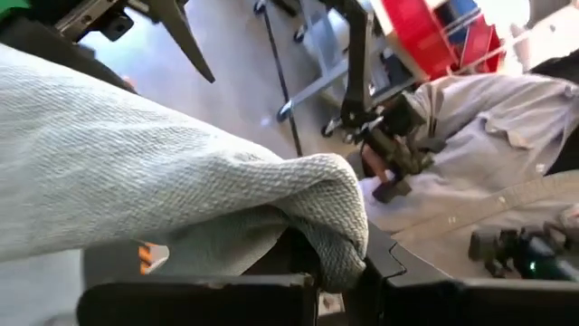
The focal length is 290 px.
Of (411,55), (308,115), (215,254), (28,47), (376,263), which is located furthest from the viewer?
(308,115)

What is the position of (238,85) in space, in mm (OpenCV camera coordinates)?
(-383, -575, 2088)

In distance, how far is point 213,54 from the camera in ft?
6.652

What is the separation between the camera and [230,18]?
2385 millimetres

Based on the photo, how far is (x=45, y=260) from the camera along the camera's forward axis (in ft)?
0.952

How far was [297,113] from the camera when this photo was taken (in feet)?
8.334

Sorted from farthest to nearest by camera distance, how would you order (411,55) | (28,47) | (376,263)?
1. (411,55)
2. (28,47)
3. (376,263)

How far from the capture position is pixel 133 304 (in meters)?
0.036

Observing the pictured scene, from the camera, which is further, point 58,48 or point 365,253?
point 58,48

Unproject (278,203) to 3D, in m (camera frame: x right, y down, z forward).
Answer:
(-0.004, 0.010, 0.078)

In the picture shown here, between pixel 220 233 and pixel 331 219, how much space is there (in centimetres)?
3.6

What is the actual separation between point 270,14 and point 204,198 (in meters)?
3.321

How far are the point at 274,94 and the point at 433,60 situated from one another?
1.196m

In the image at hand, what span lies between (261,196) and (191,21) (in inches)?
88.97

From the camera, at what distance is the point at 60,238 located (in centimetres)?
8.4

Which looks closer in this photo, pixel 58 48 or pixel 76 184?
pixel 76 184

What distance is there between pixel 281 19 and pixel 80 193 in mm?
3484

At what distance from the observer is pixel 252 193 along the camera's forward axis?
0.074m

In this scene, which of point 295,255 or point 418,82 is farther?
point 418,82

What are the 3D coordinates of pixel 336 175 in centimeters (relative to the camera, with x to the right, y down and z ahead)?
(1.1, 0.2, 7.2)

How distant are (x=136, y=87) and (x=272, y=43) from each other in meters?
1.634

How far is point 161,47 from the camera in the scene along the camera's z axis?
167.8 centimetres

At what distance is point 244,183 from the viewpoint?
74 millimetres
